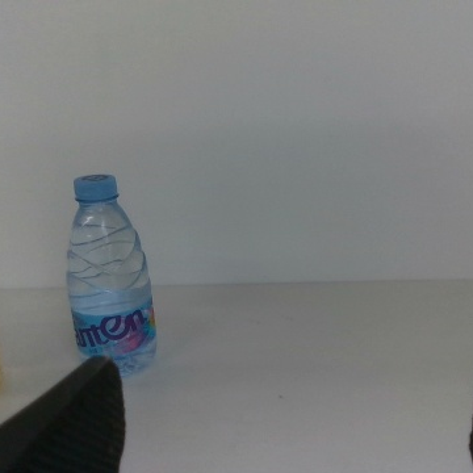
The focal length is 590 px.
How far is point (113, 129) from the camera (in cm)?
61.4
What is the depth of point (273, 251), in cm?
65.4
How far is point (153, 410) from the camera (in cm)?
44.4
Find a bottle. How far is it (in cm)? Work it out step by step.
Location: (109, 291)
Opposite edges: (96, 175), (118, 367)
Size in pixels = sqrt((118 - 96)^2 + (367 - 175)^2) = 193 px
Physical size ≈ 15.6 cm
Depth = focal length * physical size / size in pixels = 590 * 15.6 / 193 = 47.7 cm
